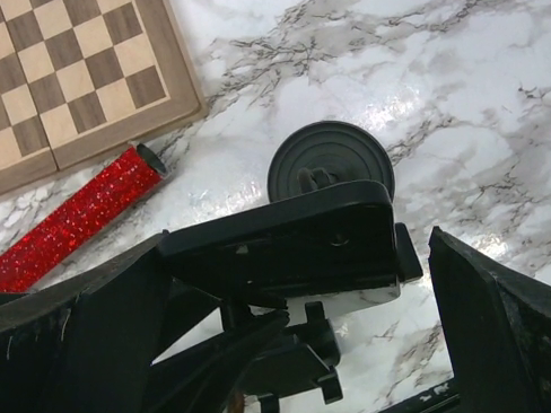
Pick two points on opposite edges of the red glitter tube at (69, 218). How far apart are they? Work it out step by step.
Actual size ≈ 3.8 cm
Edge pixels: (59, 207), (87, 240)
Size in pixels = √((87 - 59)² + (240 - 207)²) = 43 px
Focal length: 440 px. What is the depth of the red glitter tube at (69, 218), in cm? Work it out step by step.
Distance from the camera = focal length × actual size / size in pixels = 440 × 3.8 / 43 = 38.9 cm
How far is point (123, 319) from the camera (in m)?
0.111
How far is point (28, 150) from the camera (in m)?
0.402
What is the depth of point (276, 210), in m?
0.128
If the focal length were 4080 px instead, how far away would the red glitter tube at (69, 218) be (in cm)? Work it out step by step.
Distance from the camera = focal length × actual size / size in pixels = 4080 × 3.8 / 43 = 360.6 cm
